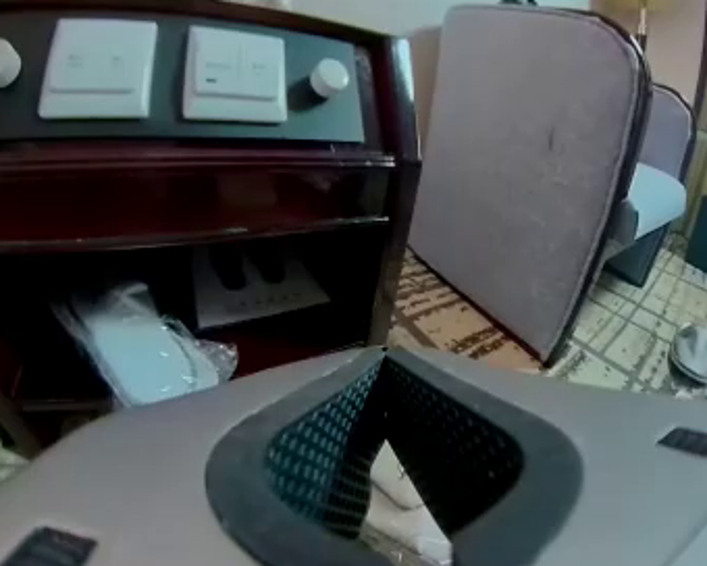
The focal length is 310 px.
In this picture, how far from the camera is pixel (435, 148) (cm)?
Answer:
74.0 centimetres
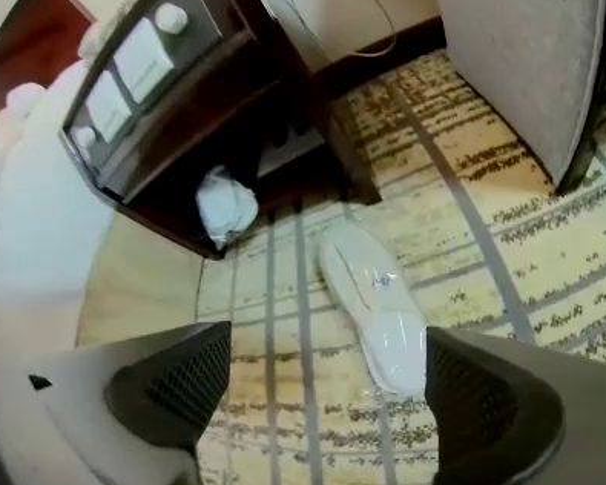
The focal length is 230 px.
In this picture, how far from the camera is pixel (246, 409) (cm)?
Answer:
43.7 centimetres
